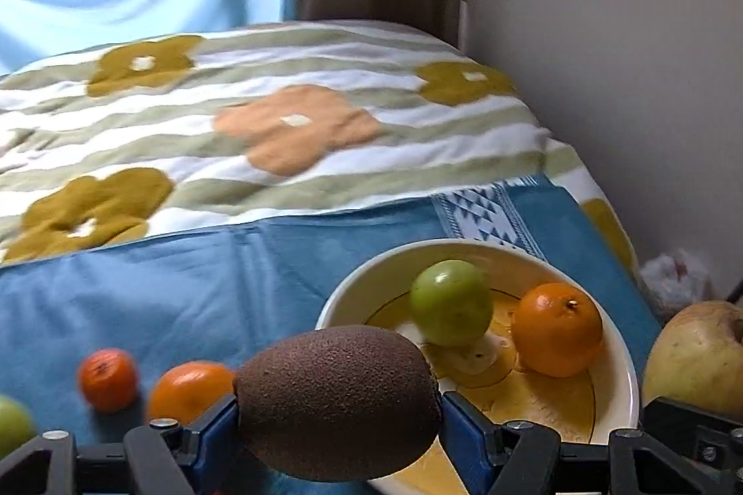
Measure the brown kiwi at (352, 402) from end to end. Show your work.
True size: about 5.5 cm
Edges: (239, 418), (438, 391)
Apparent size = sqrt((438 - 239)^2 + (418 - 391)^2) = 201 px
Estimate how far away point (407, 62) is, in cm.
104.5
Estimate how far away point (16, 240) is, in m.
0.647
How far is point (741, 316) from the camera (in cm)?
14.8
